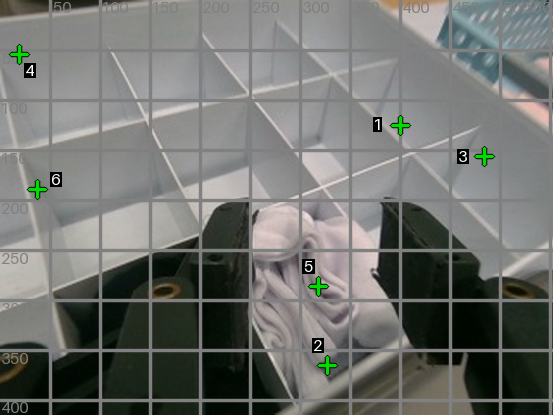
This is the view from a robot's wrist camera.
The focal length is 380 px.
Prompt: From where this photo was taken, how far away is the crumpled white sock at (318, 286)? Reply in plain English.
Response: About 0.146 meters.

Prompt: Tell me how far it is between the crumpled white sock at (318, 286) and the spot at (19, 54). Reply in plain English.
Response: About 0.212 meters, straight-line.

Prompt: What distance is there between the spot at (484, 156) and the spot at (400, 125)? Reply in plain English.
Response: Roughly 0.070 meters.

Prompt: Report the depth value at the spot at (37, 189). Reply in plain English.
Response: The depth is 0.182 meters.

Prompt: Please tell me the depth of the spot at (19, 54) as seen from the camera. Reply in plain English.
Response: It's 0.212 meters away.

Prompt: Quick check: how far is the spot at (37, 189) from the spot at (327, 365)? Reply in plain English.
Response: About 0.158 meters apart.

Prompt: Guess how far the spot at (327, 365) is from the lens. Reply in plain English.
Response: Maybe 0.140 meters.

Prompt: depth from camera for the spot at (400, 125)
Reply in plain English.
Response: I'd say 0.285 meters.

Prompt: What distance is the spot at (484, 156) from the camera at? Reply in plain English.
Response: Depth: 0.233 meters.

